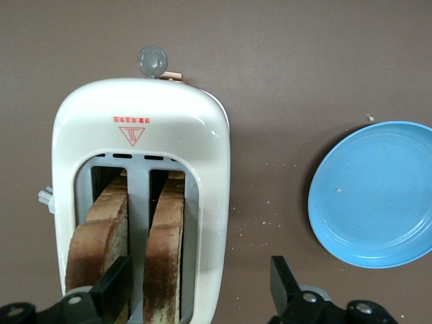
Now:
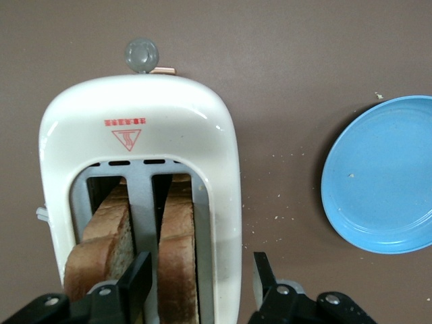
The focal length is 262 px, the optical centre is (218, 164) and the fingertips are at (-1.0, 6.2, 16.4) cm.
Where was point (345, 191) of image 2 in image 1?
[332, 204]
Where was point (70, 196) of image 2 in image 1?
[75, 181]
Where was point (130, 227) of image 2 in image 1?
[127, 214]
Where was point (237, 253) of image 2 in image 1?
[220, 249]
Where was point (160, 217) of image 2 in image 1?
[153, 208]
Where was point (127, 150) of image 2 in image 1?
[131, 145]
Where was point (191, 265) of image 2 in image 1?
[176, 251]
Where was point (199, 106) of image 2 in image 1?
[198, 112]
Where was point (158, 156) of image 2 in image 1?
[157, 153]
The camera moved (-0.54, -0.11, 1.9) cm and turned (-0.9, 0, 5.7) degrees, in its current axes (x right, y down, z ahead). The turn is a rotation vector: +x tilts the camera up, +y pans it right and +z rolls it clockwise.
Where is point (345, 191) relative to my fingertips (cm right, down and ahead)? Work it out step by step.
Match in image 1: (332, 204)
Lens distortion: small, but the point shifts too little to triangulate reliably
Depth ≈ 33.1 cm
Right of the camera ≈ 16.2 cm
Down from the camera ≈ 3.4 cm
From the fingertips = (right, down, depth) - fingertips = (16.2, 3.4, 33.1) - (-1.0, 6.2, 16.4) = (17.2, -2.8, 16.7) cm
Would the fingertips close on that exact spot? no
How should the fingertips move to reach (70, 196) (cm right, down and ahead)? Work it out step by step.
Match in image 1: (75, 181)
Lens distortion: small
Without the rotation = (75, 181) rotated by (0.9, 0, -5.7) degrees = (77, 191)
Shift in x = 77 - 70 = 7 px, too small to triangulate
Depth ≈ 16.5 cm
Right of the camera = (x - centre x) · depth / focal length = (70 - 218) · 16.5 / 262 = -9.3 cm
Down from the camera = (y - centre y) · depth / focal length = (196 - 164) · 16.5 / 262 = 2.0 cm
From the fingertips = (right, down, depth) - fingertips = (-9.3, 2.0, 16.5) - (-1.0, 6.2, 16.4) = (-8.3, -4.2, 0.1) cm
Would the fingertips close on that exact spot? no
